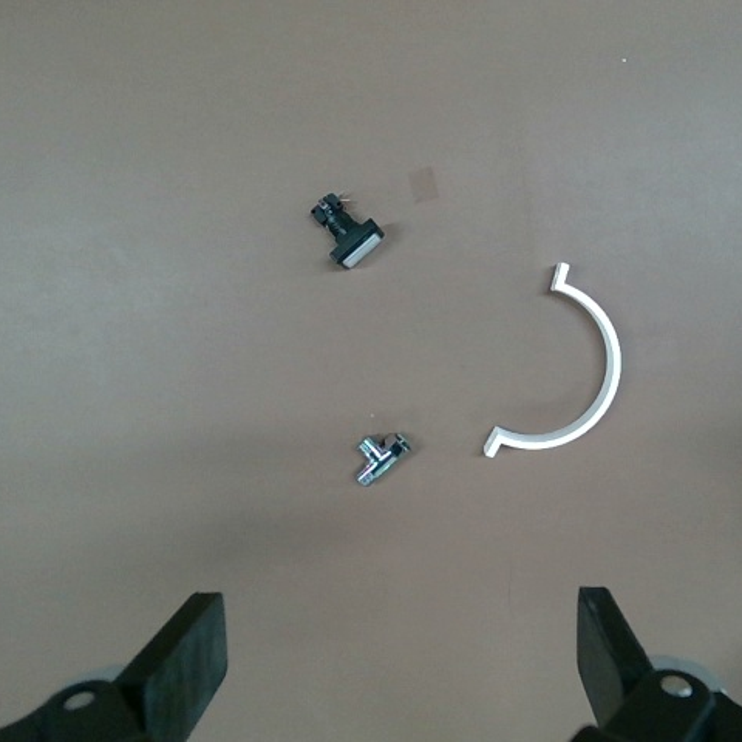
> To center the gripper on the white curved strip, go left or right?
right
> How far away along the pointing direction is the white curved strip from the gripper fingertips? Round it. Write numbers in words.
forty centimetres
